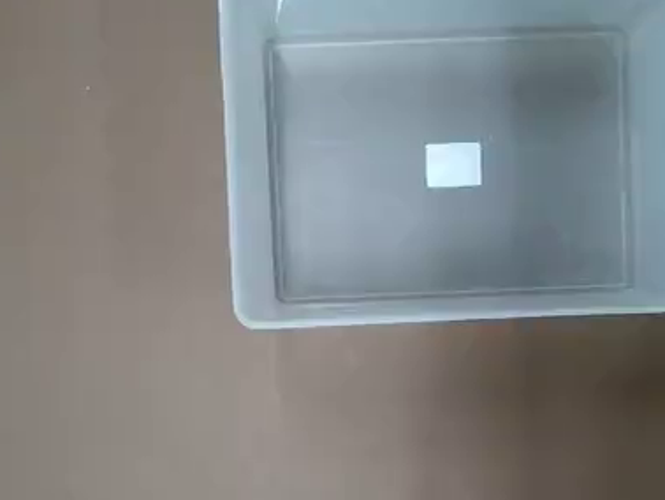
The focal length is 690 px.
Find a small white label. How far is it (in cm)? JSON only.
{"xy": [453, 162], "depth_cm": 56.6}
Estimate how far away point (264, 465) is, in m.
0.580
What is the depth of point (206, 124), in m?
0.562
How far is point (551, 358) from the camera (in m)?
0.574
